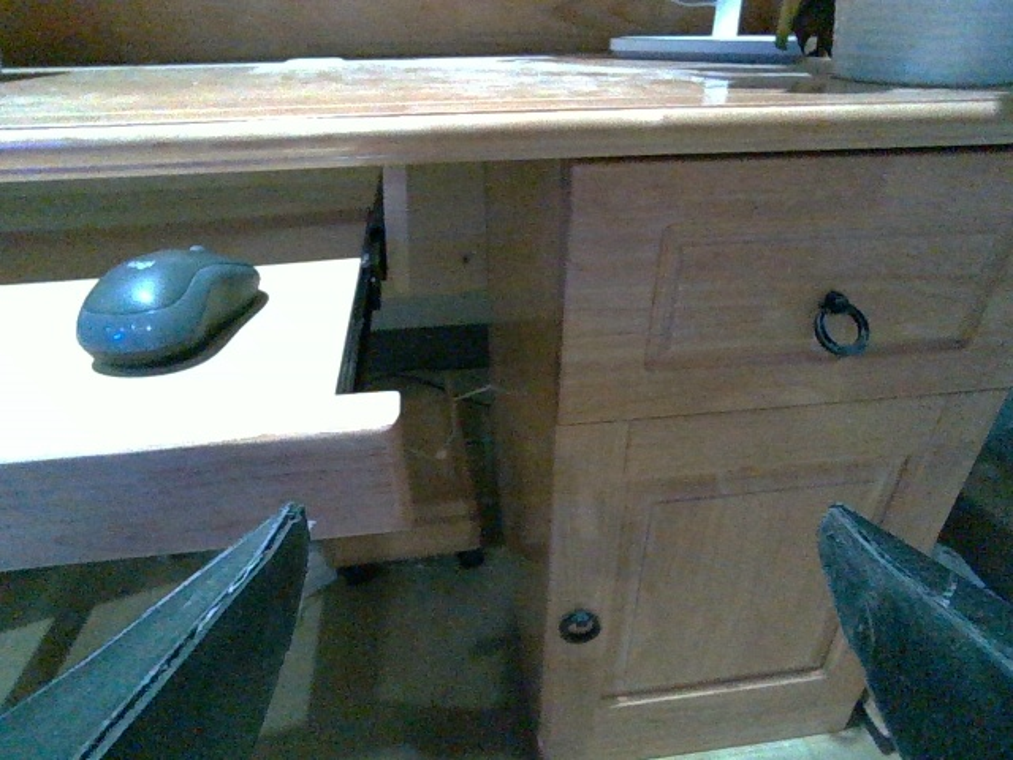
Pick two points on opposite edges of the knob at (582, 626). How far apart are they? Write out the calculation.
Real size ≈ 4.4 cm
Opposite edges: (559, 626), (600, 626)
Apparent size = 600 - 559 = 41 px
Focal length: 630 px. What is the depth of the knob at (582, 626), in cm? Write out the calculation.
Distance = focal length * real size / apparent size = 630 * 4.4 / 41 = 67.6 cm
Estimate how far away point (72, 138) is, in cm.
33.3
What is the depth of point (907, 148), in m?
0.408
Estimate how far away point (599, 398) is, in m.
0.486
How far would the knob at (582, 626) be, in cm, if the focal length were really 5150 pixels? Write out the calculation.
Distance = focal length * real size / apparent size = 5150 * 4.4 / 41 = 552.7 cm
